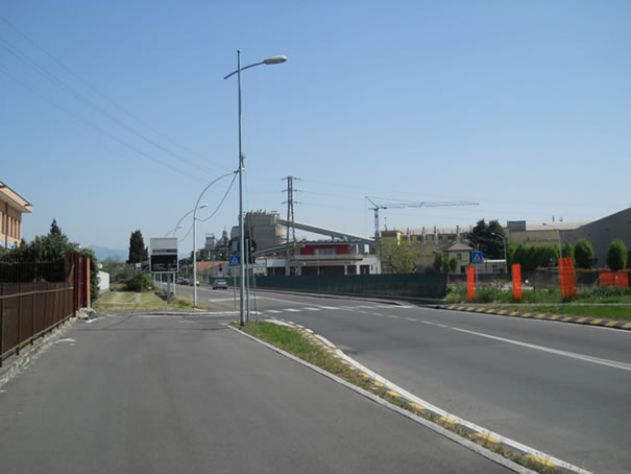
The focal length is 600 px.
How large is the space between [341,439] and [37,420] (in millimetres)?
3756

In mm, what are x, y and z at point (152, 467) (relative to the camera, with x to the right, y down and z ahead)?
(-1493, 2110, 5500)

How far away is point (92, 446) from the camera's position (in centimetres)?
616

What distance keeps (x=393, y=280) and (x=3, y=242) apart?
90.2 ft

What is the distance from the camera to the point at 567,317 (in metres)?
21.2

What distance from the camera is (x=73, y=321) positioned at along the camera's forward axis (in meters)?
23.0

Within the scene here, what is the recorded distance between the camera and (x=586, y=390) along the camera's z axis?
9391 millimetres

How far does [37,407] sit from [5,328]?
3.83 metres

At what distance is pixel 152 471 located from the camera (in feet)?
17.7

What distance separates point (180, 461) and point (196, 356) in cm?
774

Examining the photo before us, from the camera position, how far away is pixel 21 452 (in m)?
5.96

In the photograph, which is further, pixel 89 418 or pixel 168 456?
pixel 89 418

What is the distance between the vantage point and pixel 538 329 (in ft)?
61.5

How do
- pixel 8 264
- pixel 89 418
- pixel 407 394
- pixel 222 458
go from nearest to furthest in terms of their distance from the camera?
pixel 222 458, pixel 89 418, pixel 407 394, pixel 8 264

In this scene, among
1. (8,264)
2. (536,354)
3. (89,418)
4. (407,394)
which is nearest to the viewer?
(89,418)

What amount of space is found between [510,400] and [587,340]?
25.4 feet

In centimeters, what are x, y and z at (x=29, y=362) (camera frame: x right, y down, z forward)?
(-575, 253, 1207)

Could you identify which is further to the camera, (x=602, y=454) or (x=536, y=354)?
(x=536, y=354)

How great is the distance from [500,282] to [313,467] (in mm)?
34885

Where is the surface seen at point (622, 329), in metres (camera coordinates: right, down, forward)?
(9.19, 2.77, 17.97)

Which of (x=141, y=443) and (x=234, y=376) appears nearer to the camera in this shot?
(x=141, y=443)

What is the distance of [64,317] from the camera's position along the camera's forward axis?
21203mm

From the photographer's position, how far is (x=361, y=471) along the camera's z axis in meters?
5.39
